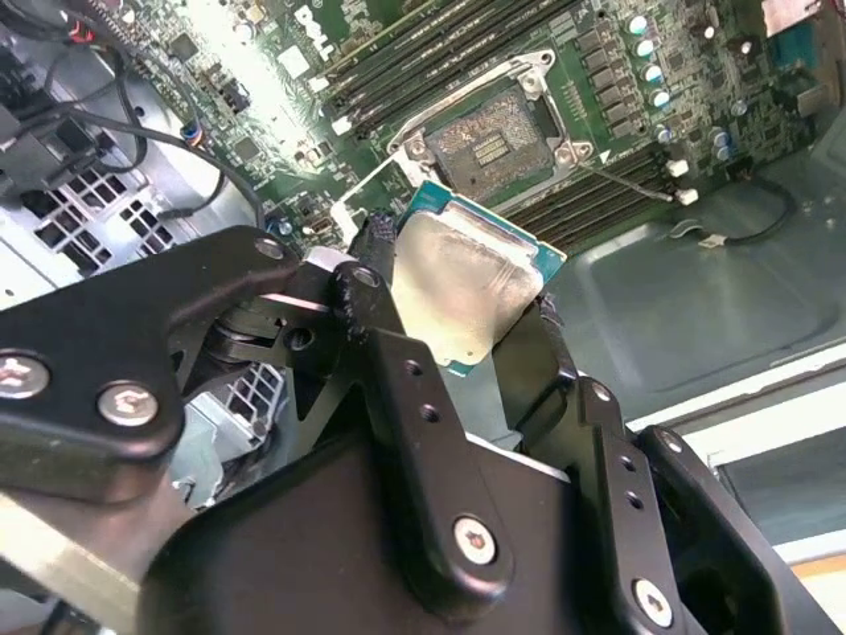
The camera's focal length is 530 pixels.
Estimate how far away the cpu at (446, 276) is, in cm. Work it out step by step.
Physical size ≈ 4.1 cm
Edge pixels: (394, 245), (517, 318)
Size in the image = √((517 − 394)² + (318 − 245)²) = 143 px
Distance from the camera = focal length × physical size / size in the image = 530 × 4.1 / 143 = 15.2 cm
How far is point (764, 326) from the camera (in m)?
0.233
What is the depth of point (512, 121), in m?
0.290
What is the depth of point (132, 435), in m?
0.058
